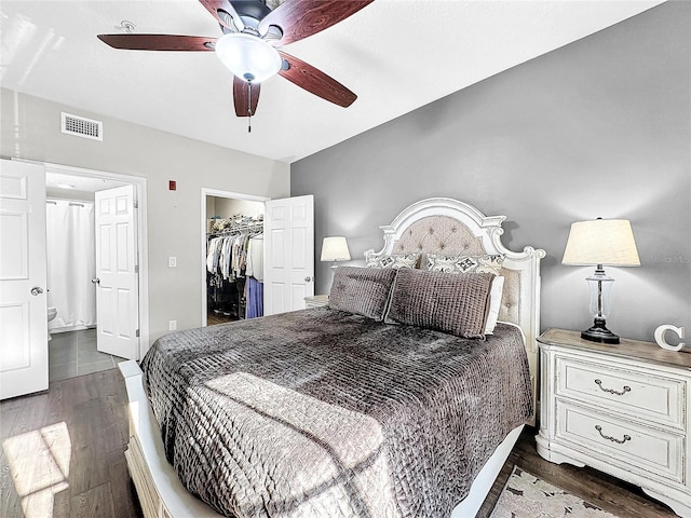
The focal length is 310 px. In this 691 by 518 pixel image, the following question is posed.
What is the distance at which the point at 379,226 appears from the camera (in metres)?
3.39

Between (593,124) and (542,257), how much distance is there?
94 cm

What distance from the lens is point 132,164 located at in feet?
10.4

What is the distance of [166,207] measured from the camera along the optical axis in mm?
3445

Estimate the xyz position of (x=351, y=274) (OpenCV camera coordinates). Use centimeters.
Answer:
(5, 13, 257)

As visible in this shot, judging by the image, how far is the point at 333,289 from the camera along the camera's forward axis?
8.59 feet

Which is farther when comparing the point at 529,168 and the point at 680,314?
the point at 529,168

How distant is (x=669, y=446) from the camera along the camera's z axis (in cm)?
153

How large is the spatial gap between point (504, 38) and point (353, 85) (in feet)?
3.79

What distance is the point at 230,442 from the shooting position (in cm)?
88

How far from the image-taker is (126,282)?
134 inches

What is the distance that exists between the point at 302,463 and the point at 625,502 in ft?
6.14

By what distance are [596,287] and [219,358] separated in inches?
90.4

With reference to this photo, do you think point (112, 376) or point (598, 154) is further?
point (112, 376)

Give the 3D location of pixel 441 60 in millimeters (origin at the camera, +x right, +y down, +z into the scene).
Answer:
(723, -1500, 2344)

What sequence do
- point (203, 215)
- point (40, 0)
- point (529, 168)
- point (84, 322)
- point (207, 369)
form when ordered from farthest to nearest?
point (84, 322), point (203, 215), point (529, 168), point (40, 0), point (207, 369)

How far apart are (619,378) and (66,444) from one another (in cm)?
329

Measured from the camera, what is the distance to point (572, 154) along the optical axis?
2.18 metres

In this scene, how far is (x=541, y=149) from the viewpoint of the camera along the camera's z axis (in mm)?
2314

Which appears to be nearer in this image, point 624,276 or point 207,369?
point 207,369

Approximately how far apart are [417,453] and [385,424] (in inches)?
6.6

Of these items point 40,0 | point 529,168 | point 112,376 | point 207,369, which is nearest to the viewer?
point 207,369

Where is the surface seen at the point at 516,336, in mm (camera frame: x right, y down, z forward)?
(1112, 502, 2012)
